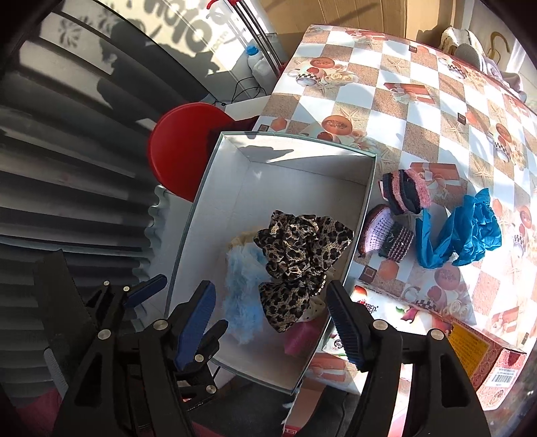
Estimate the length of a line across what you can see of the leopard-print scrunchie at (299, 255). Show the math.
Physical size ~ 10.8 cm
Edge pixels: (261, 304), (317, 216)
Apparent size = sqrt((317 - 261)**2 + (304 - 216)**2) = 104 px
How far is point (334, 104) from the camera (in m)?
0.31
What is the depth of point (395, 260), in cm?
22.2
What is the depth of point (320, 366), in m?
0.26
